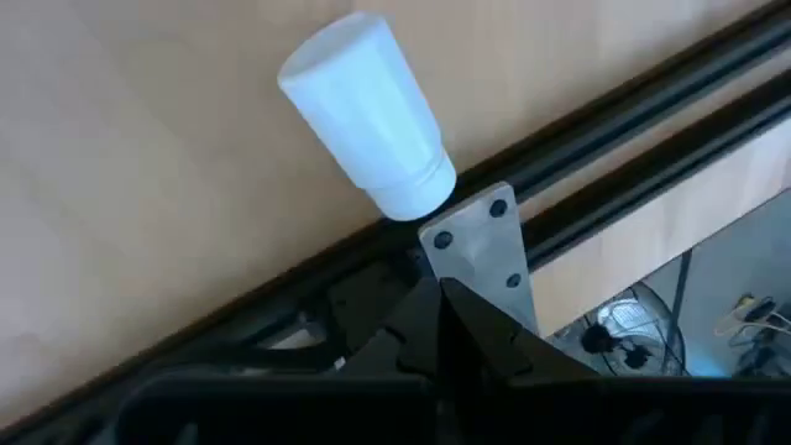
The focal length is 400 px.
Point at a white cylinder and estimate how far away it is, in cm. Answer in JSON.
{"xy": [347, 82], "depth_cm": 12.4}
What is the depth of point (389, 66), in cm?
12.9
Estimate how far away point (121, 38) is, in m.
0.12
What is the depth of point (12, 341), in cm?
16.2
